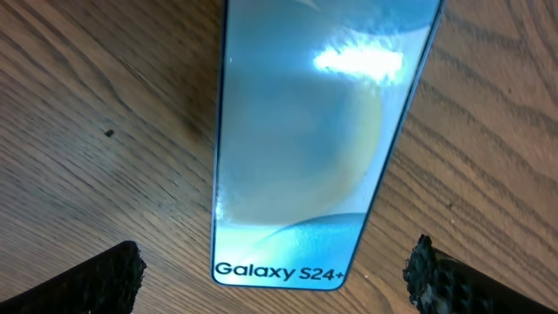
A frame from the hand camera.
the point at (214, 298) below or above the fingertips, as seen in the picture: below
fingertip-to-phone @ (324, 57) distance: 7.3 cm
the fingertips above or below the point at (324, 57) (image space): below
